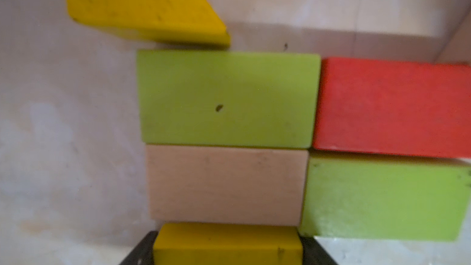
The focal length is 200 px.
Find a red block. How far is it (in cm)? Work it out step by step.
Position in the image: (393, 107)
Endpoints: (408, 155), (414, 62)
Apparent size = sqrt((414 - 408)**2 + (155 - 62)**2) = 93 px
Real size ~ 2.9 cm
Depth = focal length * real size / apparent size = 200 * 2.9 / 93 = 6.2 cm
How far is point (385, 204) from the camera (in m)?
0.075
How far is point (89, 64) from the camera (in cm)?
8.2
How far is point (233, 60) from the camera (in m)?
0.066
